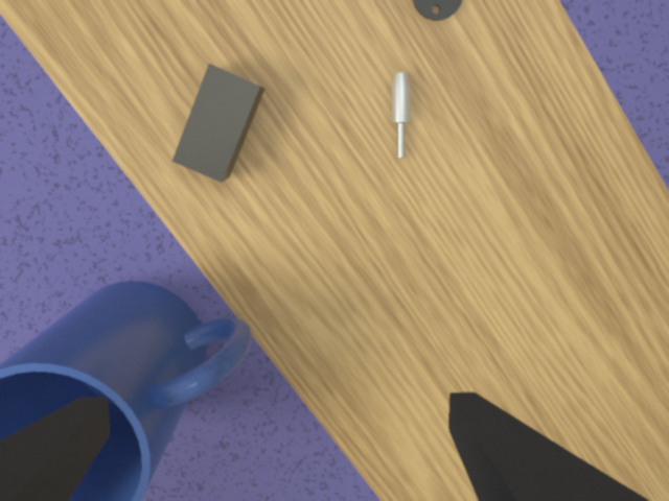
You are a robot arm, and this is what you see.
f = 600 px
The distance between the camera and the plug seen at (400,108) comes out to 28.8 centimeters.
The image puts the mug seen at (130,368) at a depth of 23.0 centimeters.
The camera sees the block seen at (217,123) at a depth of 27.3 centimeters.
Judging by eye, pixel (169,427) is 24.6 centimeters from the camera.
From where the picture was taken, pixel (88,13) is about 28.5 centimeters away.
